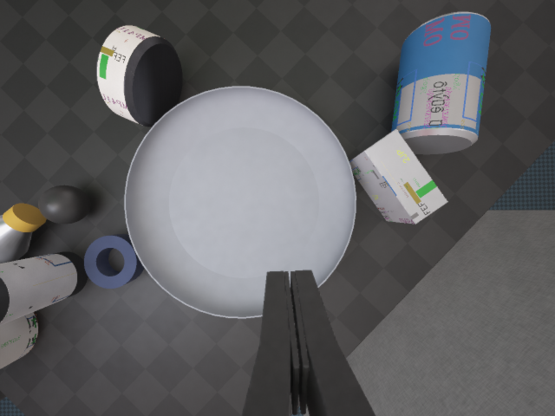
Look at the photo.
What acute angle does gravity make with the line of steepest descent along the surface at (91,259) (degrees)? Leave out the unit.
89
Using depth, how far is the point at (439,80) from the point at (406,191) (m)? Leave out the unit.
0.101
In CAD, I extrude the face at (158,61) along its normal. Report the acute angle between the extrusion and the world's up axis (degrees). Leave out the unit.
90
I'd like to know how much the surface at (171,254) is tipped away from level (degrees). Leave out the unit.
24
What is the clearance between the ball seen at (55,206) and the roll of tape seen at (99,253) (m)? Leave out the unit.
0.029
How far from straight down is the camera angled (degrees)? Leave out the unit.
1
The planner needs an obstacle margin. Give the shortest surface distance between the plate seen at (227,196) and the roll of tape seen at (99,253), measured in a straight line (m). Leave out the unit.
0.012
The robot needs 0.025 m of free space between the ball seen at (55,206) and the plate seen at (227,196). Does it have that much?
yes
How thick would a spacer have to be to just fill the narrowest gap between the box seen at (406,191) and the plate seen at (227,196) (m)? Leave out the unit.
0.007
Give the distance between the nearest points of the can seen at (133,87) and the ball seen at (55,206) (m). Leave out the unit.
0.096
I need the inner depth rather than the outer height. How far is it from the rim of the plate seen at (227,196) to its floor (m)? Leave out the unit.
0.028
